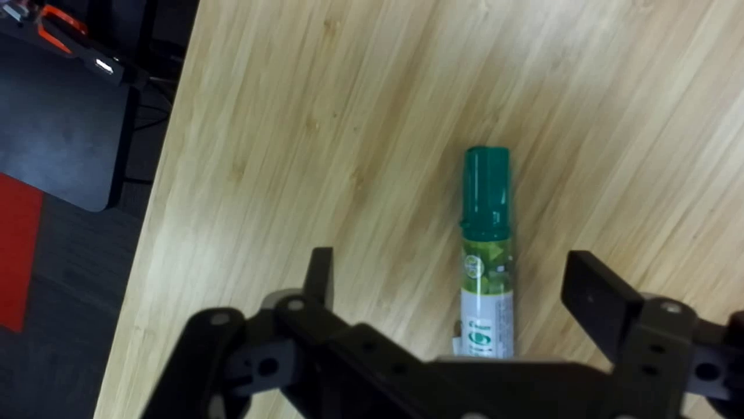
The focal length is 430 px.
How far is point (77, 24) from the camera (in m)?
0.35
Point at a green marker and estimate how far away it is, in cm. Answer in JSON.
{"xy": [486, 301], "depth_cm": 16.2}
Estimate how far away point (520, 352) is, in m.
0.19
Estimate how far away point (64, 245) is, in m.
1.33
